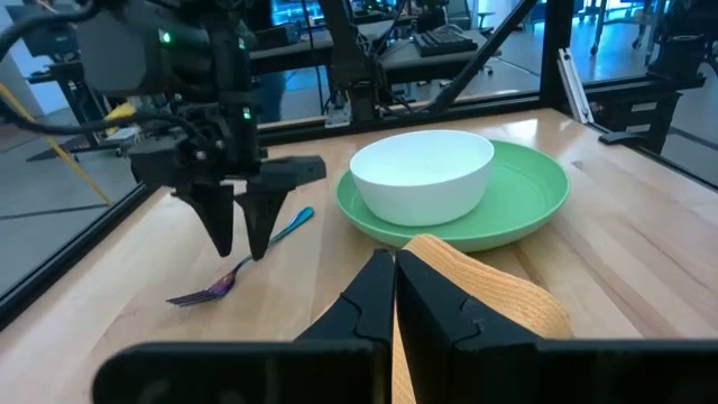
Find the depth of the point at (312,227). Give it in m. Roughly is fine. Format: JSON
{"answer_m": 0.43}
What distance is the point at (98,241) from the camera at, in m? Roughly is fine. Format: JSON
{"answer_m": 0.47}
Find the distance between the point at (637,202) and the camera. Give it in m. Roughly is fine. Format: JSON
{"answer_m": 0.38}
